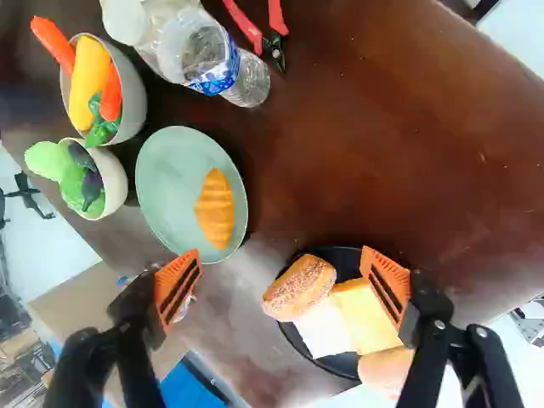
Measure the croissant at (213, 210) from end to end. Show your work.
Physical size ~ 13.2 cm
Endpoints: (213, 168), (213, 246)
Size in the image = 246 - 168 = 78 px
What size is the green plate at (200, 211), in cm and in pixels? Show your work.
Physical size ~ 25.4 cm
Endpoints: (159, 130), (224, 259)
Size in the image = sqrt((224 - 159)**2 + (259 - 130)**2) = 144 px
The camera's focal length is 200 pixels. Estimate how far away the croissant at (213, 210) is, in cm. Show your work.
Depth = focal length * physical size / size in the image = 200 * 13.2 / 78 = 33.8 cm
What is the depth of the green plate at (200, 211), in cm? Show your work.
Depth = focal length * physical size / size in the image = 200 * 25.4 / 144 = 35.3 cm
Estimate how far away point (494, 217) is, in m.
0.23
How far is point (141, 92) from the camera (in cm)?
32.7
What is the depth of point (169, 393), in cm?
161.7
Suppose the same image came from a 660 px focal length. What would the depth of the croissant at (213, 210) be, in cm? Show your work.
Depth = focal length * physical size / size in the image = 660 * 13.2 / 78 = 111.7 cm
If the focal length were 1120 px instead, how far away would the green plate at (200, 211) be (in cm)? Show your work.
Depth = focal length * physical size / size in the image = 1120 * 25.4 / 144 = 197.6 cm
